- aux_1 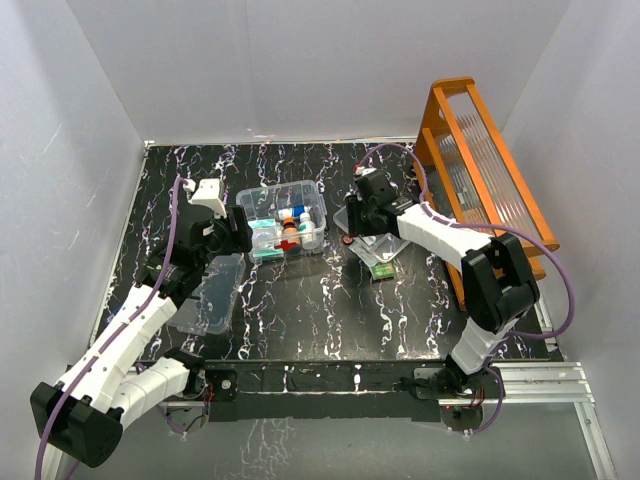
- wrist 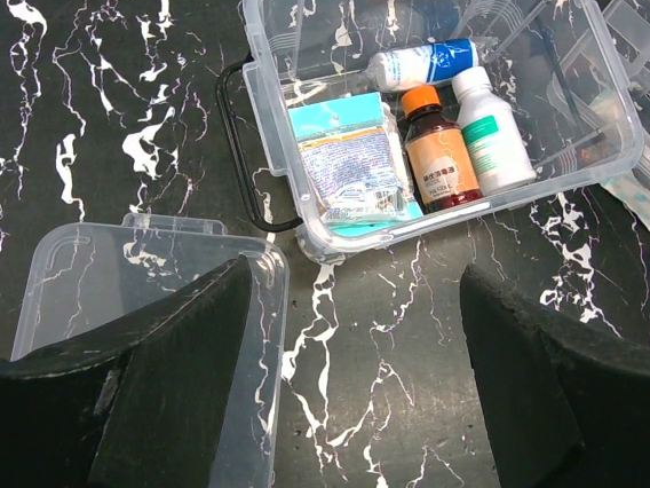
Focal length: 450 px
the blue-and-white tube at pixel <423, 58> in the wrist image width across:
2.9 cm.
